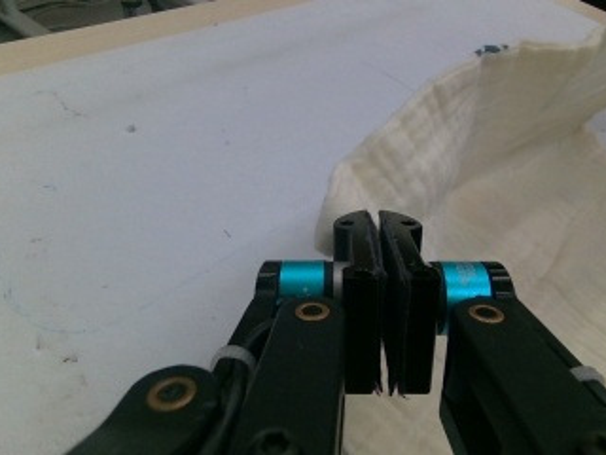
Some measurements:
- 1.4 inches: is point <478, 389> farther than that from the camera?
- yep
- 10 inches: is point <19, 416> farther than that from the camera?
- nope
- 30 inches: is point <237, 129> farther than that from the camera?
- nope
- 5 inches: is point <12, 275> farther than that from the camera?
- yep
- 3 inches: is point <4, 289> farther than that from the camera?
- yep
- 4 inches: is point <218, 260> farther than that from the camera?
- yep
